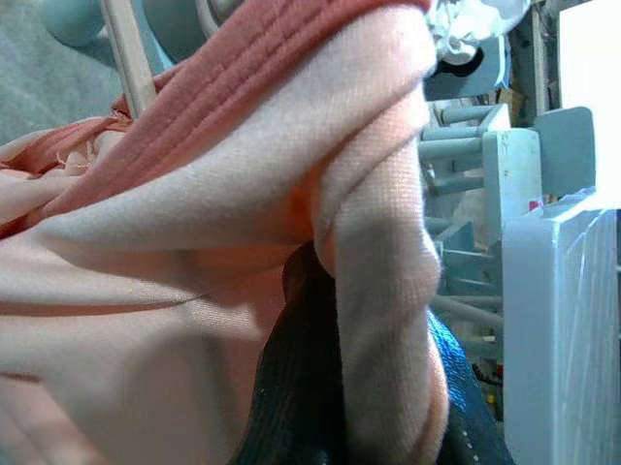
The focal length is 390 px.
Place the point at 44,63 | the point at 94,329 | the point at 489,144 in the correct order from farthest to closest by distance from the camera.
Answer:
the point at 489,144, the point at 44,63, the point at 94,329

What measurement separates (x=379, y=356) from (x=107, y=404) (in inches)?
3.56

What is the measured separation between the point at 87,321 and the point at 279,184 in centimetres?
7.5

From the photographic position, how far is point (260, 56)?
0.061 meters

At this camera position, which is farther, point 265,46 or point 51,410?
point 51,410

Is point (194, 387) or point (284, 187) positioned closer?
point (284, 187)

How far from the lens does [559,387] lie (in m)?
0.332

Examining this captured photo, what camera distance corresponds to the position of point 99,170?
8.5 centimetres

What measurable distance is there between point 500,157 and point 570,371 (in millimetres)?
904

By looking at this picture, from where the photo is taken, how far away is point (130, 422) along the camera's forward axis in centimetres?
10.9

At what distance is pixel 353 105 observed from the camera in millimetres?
55

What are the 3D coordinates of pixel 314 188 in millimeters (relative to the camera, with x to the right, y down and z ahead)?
(0, -6, 60)

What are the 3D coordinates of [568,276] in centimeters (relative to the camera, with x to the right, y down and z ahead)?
(22.3, 4.1, 33.8)

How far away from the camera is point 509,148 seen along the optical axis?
1195mm

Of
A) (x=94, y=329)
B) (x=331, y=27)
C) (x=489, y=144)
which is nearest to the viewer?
(x=331, y=27)

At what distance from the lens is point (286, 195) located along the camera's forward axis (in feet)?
0.209

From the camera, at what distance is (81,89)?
0.768 metres

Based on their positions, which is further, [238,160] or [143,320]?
[143,320]

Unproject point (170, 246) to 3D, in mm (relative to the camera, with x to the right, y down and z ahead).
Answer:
(-30, 4, 82)

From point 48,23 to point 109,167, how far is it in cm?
86.7

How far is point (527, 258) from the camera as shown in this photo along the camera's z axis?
34.0 centimetres
